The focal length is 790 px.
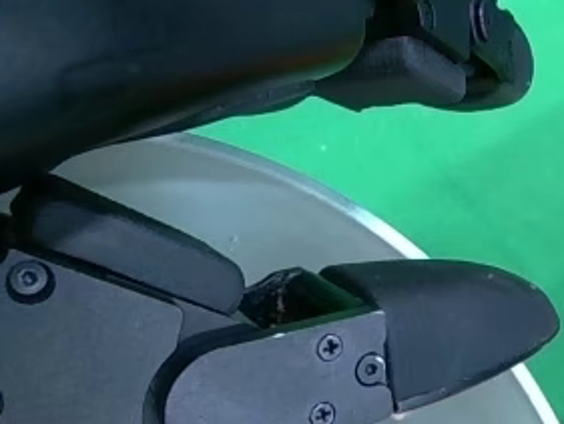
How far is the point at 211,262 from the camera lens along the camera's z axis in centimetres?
10.2

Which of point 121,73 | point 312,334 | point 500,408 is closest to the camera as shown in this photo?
point 121,73

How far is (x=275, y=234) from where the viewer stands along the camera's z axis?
183mm

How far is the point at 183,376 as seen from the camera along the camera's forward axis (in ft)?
0.317

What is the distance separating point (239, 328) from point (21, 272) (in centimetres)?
2.8

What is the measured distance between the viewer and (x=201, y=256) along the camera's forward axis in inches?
4.01

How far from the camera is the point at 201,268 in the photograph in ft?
0.335

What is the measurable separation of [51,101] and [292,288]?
2.09 inches

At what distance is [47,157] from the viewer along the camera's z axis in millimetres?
77

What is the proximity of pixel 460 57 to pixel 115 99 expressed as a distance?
0.233 ft

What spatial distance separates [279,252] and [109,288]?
0.305 feet

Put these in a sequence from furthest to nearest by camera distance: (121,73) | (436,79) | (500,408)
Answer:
(500,408), (436,79), (121,73)

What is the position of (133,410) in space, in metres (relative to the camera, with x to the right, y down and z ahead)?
(-0.018, 0.024, 0.095)

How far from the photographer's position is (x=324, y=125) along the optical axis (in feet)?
0.930

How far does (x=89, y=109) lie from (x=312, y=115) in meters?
0.211

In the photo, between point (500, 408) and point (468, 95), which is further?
point (500, 408)

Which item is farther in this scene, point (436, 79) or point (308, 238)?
point (308, 238)

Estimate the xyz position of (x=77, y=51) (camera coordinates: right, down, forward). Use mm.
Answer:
(-18, -14, 73)

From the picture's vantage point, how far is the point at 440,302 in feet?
0.367

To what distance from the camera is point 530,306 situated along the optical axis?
0.120 m

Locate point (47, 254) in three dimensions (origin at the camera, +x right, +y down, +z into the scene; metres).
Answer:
(-0.027, 0.005, 0.094)

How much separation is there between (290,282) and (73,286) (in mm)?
35
